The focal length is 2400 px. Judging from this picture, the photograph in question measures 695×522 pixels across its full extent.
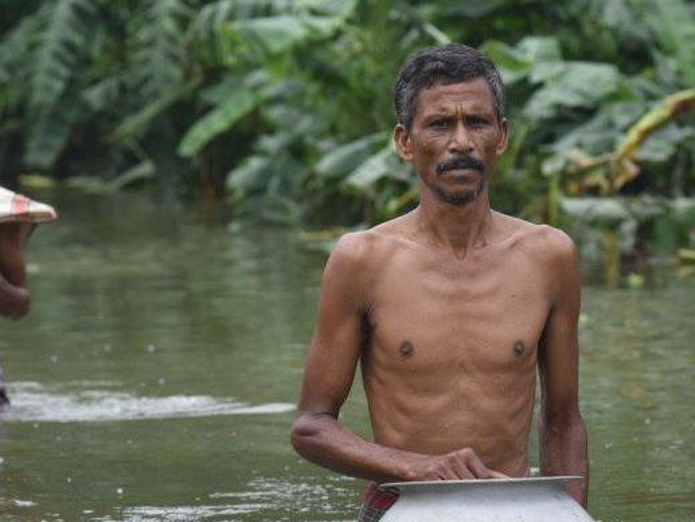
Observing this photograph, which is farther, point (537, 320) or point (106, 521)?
point (106, 521)

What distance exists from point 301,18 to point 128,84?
27.3 ft

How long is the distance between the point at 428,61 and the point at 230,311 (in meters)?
8.62

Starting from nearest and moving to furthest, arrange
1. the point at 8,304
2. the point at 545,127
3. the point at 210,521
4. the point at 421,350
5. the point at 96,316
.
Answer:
the point at 421,350
the point at 210,521
the point at 8,304
the point at 96,316
the point at 545,127

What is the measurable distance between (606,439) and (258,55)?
9523 millimetres

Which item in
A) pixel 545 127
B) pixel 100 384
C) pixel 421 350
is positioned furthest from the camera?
pixel 545 127

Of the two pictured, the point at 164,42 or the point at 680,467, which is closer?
the point at 680,467

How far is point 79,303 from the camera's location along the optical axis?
1488 centimetres

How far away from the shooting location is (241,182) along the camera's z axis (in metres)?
21.3

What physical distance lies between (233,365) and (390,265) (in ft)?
19.6

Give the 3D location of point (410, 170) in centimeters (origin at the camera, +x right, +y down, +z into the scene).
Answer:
(46, -66, 1740)

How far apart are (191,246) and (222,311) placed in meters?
5.40

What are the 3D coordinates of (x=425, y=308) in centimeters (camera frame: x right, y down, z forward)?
(18, 11, 556)

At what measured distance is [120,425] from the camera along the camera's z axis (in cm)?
968

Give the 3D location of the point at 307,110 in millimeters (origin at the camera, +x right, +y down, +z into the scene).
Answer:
(-355, -1317, 21096)

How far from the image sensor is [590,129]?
17.6 meters

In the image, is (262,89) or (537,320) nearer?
(537,320)

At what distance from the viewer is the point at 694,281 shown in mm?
14982

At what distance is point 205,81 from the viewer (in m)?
25.9

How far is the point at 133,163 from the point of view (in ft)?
102

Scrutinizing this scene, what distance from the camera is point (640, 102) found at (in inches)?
693

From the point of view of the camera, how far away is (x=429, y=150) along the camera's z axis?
5.39m

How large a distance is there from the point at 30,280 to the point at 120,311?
2495 mm
